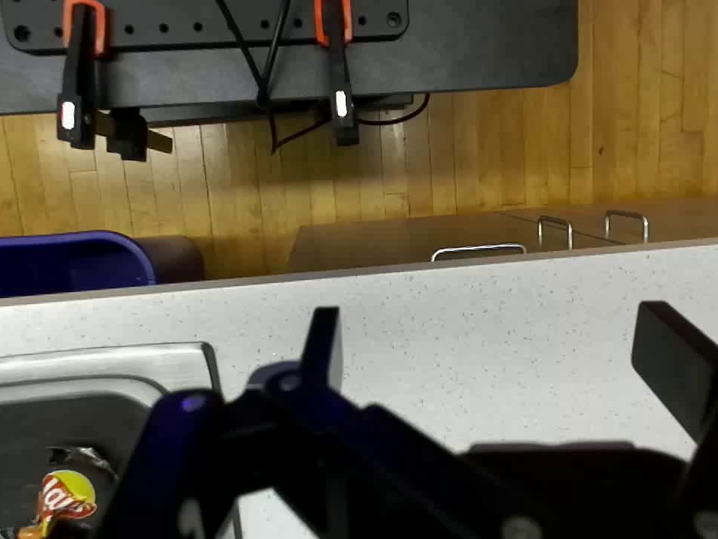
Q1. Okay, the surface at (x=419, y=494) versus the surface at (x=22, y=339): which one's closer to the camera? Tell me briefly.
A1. The surface at (x=419, y=494) sits closer.

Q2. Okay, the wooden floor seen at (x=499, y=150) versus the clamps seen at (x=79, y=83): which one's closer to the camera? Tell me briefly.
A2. The clamps sits closer.

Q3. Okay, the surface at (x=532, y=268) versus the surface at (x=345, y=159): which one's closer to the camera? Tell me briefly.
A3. The surface at (x=532, y=268) sits closer.

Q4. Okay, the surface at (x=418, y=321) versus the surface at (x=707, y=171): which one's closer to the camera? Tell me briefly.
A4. The surface at (x=418, y=321) sits closer.

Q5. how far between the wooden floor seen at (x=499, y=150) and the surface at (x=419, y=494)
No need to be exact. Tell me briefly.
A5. Looks like 1335 millimeters.

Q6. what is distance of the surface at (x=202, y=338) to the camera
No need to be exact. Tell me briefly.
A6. Somewhere near 452 millimeters.

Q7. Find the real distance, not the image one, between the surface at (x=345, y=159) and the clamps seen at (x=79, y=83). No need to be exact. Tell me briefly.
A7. ~921 millimeters

